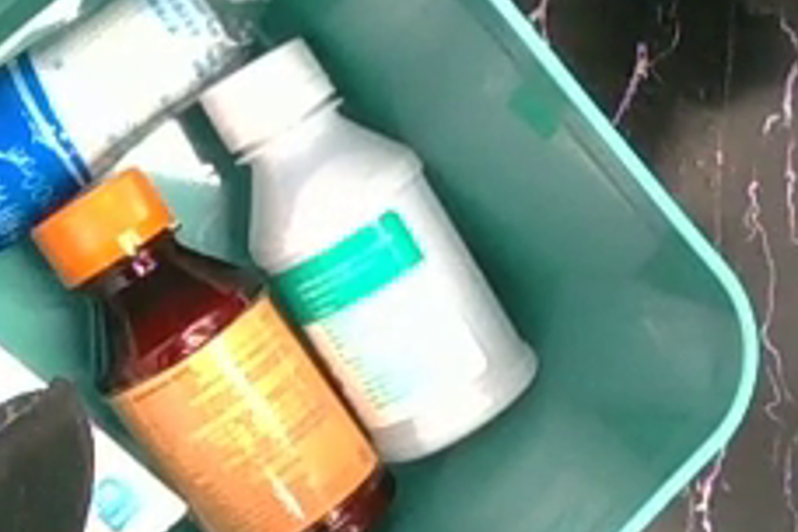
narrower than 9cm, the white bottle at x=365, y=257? yes
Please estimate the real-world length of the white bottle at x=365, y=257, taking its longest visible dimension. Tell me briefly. The longest measurement of the white bottle at x=365, y=257 is around 9.9cm.
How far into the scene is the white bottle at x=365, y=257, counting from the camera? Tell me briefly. In this image, the depth of the white bottle at x=365, y=257 is roughly 31.2cm.
